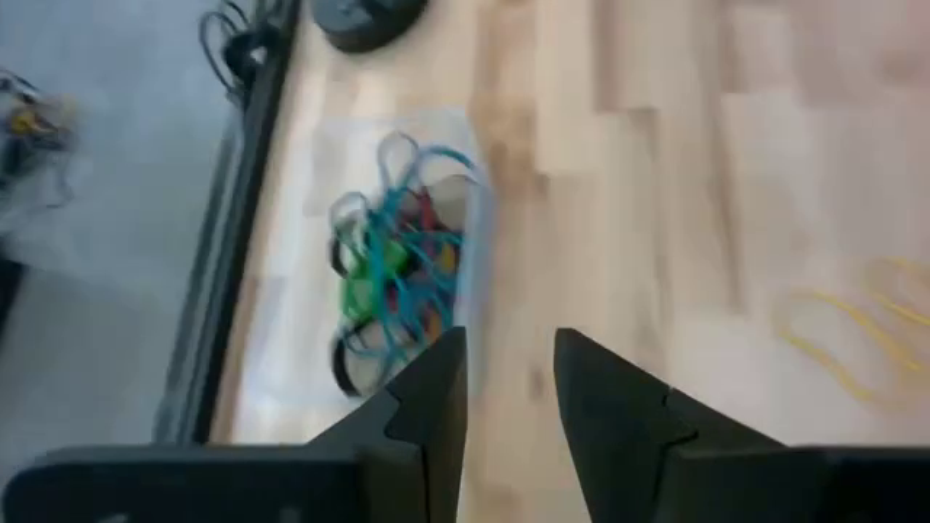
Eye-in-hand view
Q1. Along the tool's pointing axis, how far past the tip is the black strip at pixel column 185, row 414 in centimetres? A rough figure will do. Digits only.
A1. 22

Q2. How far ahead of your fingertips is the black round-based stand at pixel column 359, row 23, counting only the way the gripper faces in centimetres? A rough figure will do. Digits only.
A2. 40

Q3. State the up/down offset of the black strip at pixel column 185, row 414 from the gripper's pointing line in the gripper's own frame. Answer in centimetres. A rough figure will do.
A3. 19 down

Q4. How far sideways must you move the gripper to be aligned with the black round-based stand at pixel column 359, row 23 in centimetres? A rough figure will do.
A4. 12 left

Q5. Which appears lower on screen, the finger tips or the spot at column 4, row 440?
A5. the spot at column 4, row 440

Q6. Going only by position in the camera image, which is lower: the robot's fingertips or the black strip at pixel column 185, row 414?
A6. the black strip at pixel column 185, row 414

